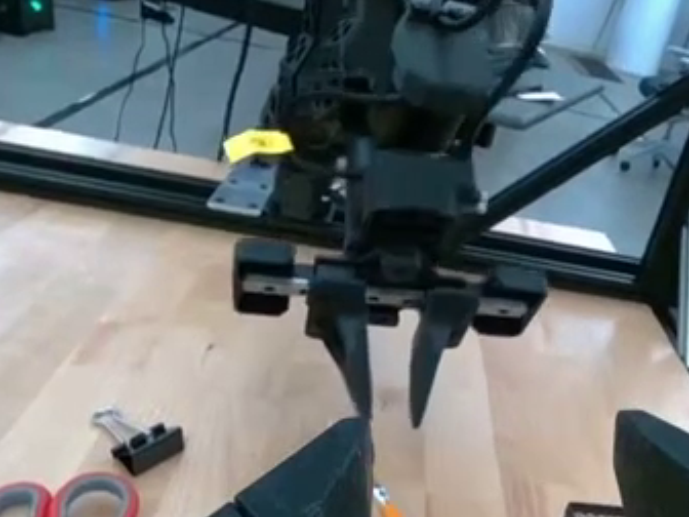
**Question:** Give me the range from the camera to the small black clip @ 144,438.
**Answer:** 36.3 centimetres

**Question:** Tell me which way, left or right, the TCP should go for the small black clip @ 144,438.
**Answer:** Left

